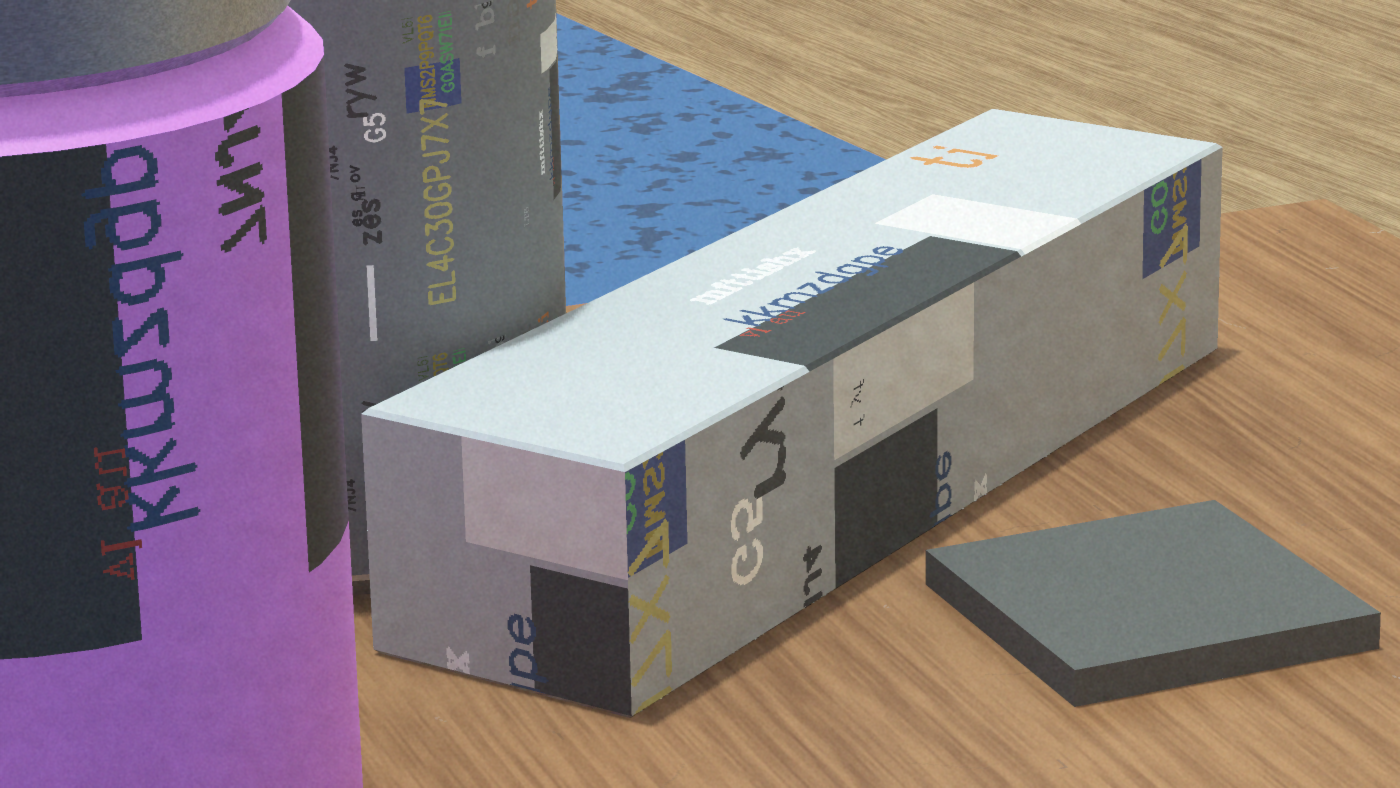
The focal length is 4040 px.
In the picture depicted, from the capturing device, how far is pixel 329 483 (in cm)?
47.7

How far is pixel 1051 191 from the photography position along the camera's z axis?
692 mm

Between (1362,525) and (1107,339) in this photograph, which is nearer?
(1362,525)

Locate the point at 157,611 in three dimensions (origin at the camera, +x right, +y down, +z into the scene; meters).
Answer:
(-0.061, 0.025, 0.455)

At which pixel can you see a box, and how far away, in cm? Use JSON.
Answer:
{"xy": [783, 406], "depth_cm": 60.5}

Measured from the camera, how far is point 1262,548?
62.7 cm

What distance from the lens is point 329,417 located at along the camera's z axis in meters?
0.475

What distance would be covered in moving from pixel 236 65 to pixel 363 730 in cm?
15.8

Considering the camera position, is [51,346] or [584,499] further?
[584,499]

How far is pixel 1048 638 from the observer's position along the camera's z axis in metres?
0.595

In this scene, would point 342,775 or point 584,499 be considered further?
point 584,499

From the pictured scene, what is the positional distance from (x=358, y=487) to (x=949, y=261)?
106mm

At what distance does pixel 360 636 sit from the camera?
24.26 inches

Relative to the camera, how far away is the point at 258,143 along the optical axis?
0.450 m

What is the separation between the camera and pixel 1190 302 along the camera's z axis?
71.8 centimetres

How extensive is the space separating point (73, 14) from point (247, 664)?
0.080m

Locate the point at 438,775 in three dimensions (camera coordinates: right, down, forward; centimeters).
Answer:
(-3.7, 5.4, 56.9)

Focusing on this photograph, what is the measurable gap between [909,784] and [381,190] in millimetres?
123
